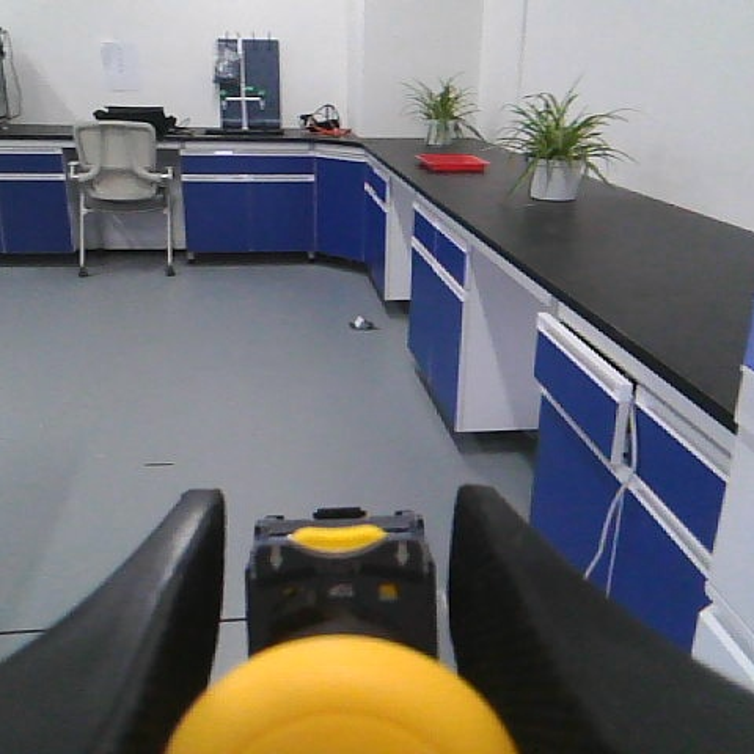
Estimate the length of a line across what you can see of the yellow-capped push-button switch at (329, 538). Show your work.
Real size ≈ 1.3 cm
Endpoints: (293, 540), (384, 537)
Apparent size = sqrt((384 - 293)^2 + (540 - 537)^2) = 91 px
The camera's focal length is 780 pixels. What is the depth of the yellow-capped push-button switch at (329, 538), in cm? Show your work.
Depth = focal length * real size / apparent size = 780 * 1.3 / 91 = 11.1 cm
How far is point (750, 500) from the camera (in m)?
0.759
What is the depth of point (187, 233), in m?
4.726
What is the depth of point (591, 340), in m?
1.384
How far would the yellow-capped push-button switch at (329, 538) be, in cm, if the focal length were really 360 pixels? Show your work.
Depth = focal length * real size / apparent size = 360 * 1.3 / 91 = 5.1 cm
